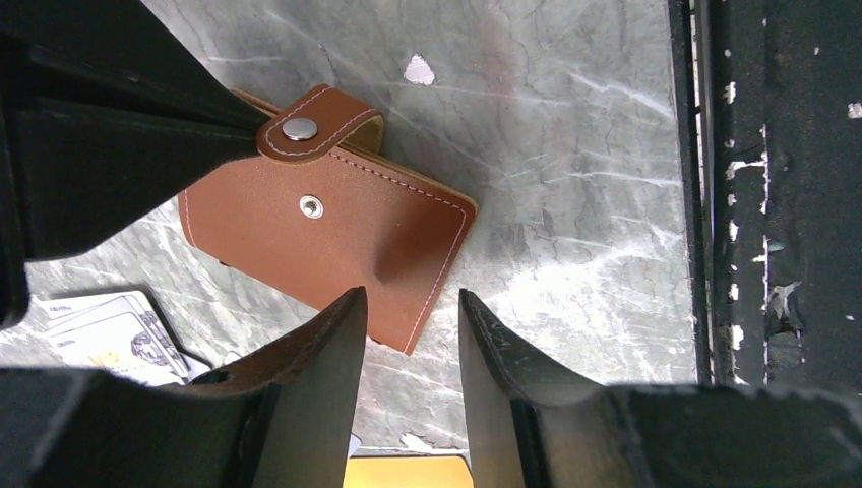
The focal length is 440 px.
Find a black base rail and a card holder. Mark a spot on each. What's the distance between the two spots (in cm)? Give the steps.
Black base rail: at (784, 204), depth ~ 12.8 cm
Card holder: at (325, 229), depth ~ 14.4 cm
Difference across the image ~ 13.9 cm
Depth difference = 14.4 - 12.8 = 1.6 cm
Straight-line distance = sqrt(difference across the image**2 + depth difference**2) = sqrt(13.9**2 + 1.6**2) = 14.0 cm
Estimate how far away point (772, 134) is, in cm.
12.1
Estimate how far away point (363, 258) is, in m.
0.146
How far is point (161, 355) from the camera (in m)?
0.238
